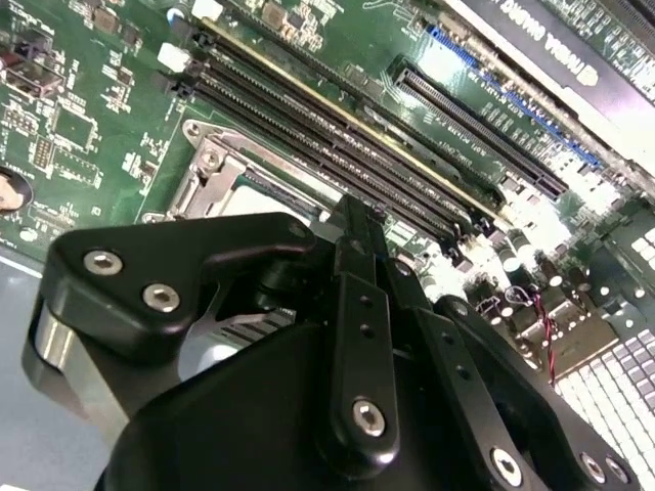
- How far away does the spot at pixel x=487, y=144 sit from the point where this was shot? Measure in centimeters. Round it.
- 16 centimeters.
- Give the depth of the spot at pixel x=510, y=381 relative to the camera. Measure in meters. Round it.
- 0.10 meters.
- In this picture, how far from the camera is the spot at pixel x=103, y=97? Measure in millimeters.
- 168 millimeters.
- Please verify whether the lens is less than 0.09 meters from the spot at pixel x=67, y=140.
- No.
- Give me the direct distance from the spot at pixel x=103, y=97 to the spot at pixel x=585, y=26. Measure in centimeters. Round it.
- 19 centimeters.
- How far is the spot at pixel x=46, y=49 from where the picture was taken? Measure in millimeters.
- 158 millimeters.
